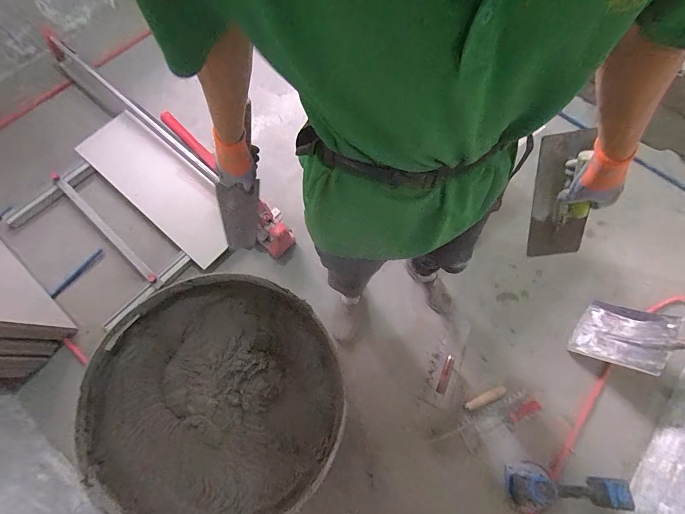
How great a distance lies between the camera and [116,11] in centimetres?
180.3

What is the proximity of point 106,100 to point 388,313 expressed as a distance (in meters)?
1.509

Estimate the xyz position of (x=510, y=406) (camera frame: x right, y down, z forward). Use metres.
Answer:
(0.545, 0.486, 1.150)

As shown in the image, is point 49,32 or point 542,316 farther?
point 49,32

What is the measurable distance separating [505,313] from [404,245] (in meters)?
0.958

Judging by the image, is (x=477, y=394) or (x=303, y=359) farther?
(x=477, y=394)

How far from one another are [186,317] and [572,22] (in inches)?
35.51

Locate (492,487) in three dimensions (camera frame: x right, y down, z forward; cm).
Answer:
(44.9, 69.1, 105.9)

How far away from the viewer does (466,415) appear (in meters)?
1.162

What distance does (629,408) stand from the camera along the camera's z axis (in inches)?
47.89

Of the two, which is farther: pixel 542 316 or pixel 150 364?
pixel 542 316

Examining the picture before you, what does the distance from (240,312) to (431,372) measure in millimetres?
707

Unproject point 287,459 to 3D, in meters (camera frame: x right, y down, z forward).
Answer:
(-0.121, 0.449, 0.785)

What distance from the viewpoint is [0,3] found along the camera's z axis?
140.0 centimetres

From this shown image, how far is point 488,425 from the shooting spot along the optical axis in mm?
1138

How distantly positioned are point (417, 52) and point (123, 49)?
1.847m

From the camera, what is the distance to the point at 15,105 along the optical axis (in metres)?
1.525

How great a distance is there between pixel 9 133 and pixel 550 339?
91.84 inches

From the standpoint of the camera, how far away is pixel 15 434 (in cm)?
100.4

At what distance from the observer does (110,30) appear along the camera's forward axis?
1.784m

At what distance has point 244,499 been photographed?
0.739 m

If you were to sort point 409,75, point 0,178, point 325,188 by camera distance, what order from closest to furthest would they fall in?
1. point 409,75
2. point 325,188
3. point 0,178

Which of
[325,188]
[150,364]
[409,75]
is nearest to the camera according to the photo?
[409,75]
